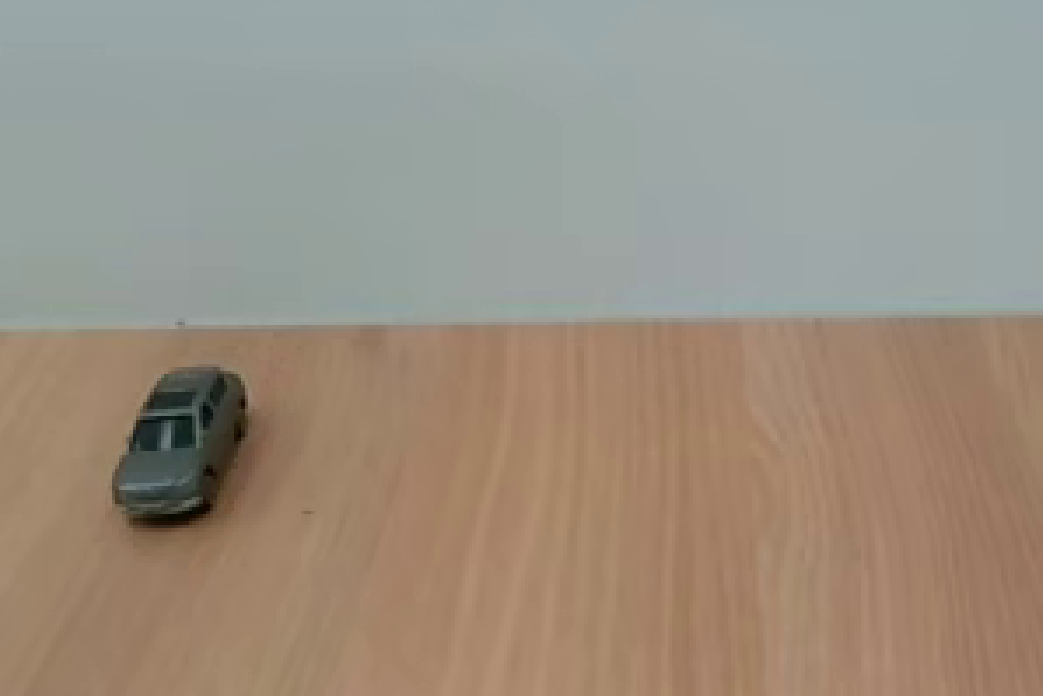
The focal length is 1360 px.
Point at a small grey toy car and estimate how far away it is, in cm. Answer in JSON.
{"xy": [190, 428], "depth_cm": 39.6}
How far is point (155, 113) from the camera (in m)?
0.448
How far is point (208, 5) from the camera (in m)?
0.427
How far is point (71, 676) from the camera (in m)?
0.336
